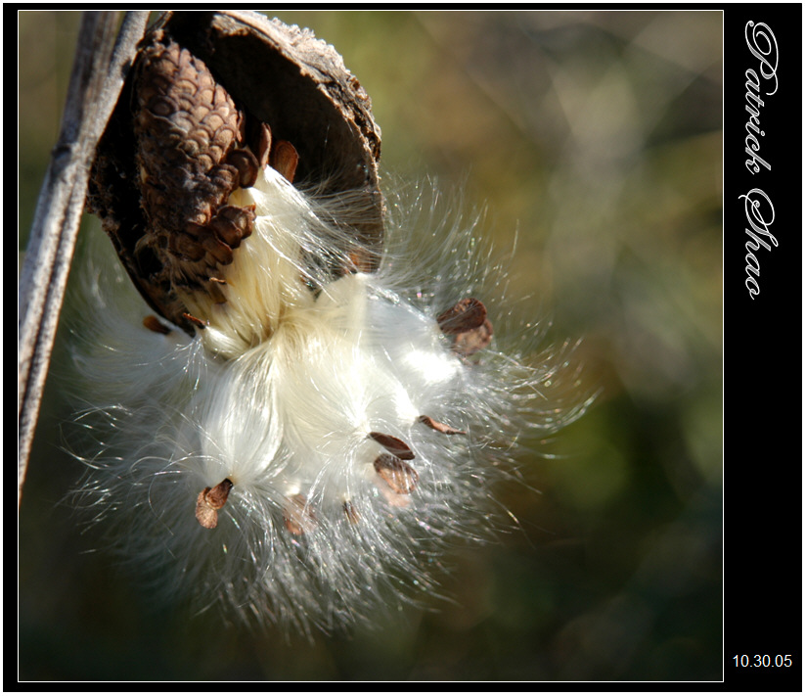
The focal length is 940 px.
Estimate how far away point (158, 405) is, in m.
0.153
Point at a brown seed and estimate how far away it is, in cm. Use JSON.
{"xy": [211, 503], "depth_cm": 13.0}
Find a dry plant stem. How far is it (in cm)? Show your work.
Location: (67, 204)
Edge pixels: (21, 497), (111, 12)
Apparent span = √((111 - 21)² + (497 - 12)²) = 493 px
Real span ≈ 5.8 cm
Depth = focal length · real span / apparent span = 940 · 5.8 / 493 = 11.1 cm
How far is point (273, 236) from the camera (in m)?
0.133
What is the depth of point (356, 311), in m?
0.143
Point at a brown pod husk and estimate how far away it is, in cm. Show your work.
Location: (213, 158)
Edge pixels: (113, 243), (336, 55)
Apparent span = √((336 - 113)² + (243 - 55)²) = 292 px
Real span ≈ 3.9 cm
Depth = focal length · real span / apparent span = 940 · 3.9 / 292 = 12.6 cm
